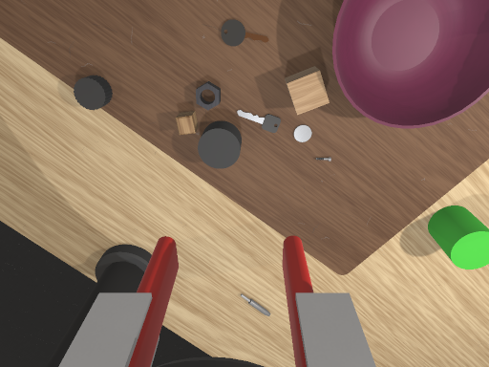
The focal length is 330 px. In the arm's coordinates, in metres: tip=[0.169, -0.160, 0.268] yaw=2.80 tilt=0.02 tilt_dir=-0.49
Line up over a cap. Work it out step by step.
Cap: at (220, 144)
Going straight down, the gripper lands at: (247, 114)
Offset right in the image ~ -0.030 m
Offset up in the image ~ -0.027 m
Image right, in the arm's axes = (cos(yaw), sin(yaw)) = (cos(2.80), sin(2.80)) = (-0.942, 0.335)
Image up, in the arm's axes = (-sin(yaw), cos(yaw)) = (-0.335, -0.942)
Move = offset right * image right + offset up * image up = -0.030 * (-0.942, 0.335) + (-0.027) * (-0.335, -0.942) = (0.037, 0.015) m
Target = tip + move = (0.169, -0.160) + (0.037, 0.015) = (0.206, -0.145) m
Length of the move = sqrt(0.037**2 + 0.015**2) = 0.040 m
Already lined up (within 0.02 m)? 0.040 >= 0.02, so no
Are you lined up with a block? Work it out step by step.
Block: at (186, 122)
Going straight down, the gripper lands at: (247, 114)
Offset right in the image ~ -0.067 m
Offset up in the image ~ -0.003 m
Image right, in the arm's axes = (cos(yaw), sin(yaw)) = (cos(2.80), sin(2.80)) = (-0.942, 0.335)
Image up, in the arm's axes = (-sin(yaw), cos(yaw)) = (-0.335, -0.942)
Move = offset right * image right + offset up * image up = -0.067 * (-0.942, 0.335) + (-0.003) * (-0.335, -0.942) = (0.064, -0.020) m
Target = tip + move = (0.169, -0.160) + (0.064, -0.020) = (0.233, -0.180) m
Length of the move = sqrt(0.064**2 + (-0.020)**2) = 0.067 m
Lined up (within 0.02 m)? 0.067 >= 0.02, so no
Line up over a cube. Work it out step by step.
Cube: at (307, 90)
Going straight down, the gripper lands at: (247, 114)
Offset right in the image ~ 0.062 m
Offset up in the image ~ 0.033 m
Image right, in the arm's axes = (cos(yaw), sin(yaw)) = (cos(2.80), sin(2.80)) = (-0.942, 0.335)
Image up, in the arm's axes = (-sin(yaw), cos(yaw)) = (-0.335, -0.942)
Move = offset right * image right + offset up * image up = 0.062 * (-0.942, 0.335) + 0.033 * (-0.335, -0.942) = (-0.069, -0.010) m
Target = tip + move = (0.169, -0.160) + (-0.069, -0.010) = (0.100, -0.170) m
Length of the move = sqrt((-0.069)**2 + (-0.010)**2) = 0.070 m
Already lined up (within 0.02 m)? 0.070 >= 0.02, so no
